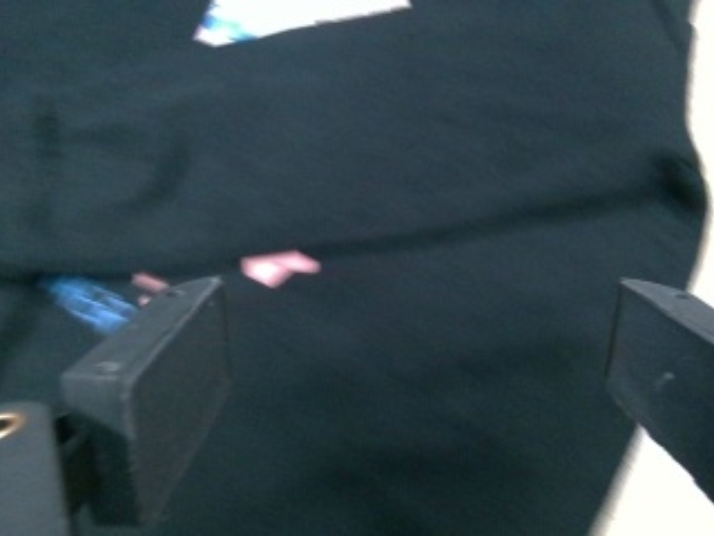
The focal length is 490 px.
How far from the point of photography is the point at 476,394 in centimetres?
13.3

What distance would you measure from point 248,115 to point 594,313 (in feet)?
0.47

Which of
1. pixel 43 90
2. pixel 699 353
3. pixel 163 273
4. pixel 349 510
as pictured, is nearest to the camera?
pixel 699 353

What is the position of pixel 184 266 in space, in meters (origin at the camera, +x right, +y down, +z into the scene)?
(-0.055, 0.000, 0.158)

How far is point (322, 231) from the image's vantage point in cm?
16.3

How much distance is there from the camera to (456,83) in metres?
0.20

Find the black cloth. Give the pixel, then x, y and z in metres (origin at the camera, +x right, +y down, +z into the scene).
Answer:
(438, 168), at (0.030, -0.036, 0.174)

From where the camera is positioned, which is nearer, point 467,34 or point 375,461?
point 375,461

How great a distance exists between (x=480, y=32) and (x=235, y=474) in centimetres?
20.0

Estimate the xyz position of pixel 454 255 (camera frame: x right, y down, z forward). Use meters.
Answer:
(0.031, -0.004, 0.156)

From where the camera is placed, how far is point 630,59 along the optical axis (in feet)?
0.66

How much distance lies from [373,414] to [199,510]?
0.05 metres

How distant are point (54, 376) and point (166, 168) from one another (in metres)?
0.08

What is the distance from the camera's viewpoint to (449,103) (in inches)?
7.50

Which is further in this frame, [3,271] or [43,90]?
[43,90]

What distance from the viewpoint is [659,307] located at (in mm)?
78

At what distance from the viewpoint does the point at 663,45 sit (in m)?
0.20

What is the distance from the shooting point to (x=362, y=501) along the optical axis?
0.397 feet
